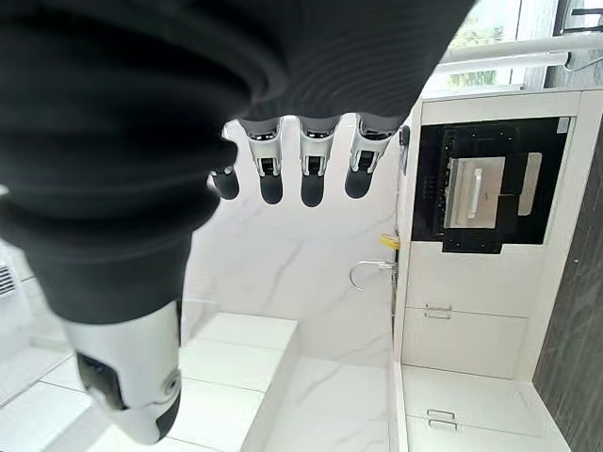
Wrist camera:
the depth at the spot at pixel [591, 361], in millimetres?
Estimated at 1152 mm.
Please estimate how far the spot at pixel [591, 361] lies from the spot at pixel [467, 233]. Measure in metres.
Roughly 0.671 m in a straight line.
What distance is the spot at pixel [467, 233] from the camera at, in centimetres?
The spot at pixel [467, 233] sits about 142.6 cm away.
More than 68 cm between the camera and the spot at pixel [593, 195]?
yes
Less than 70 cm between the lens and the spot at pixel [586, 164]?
no
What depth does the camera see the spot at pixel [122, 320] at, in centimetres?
Estimated at 5.7 cm.
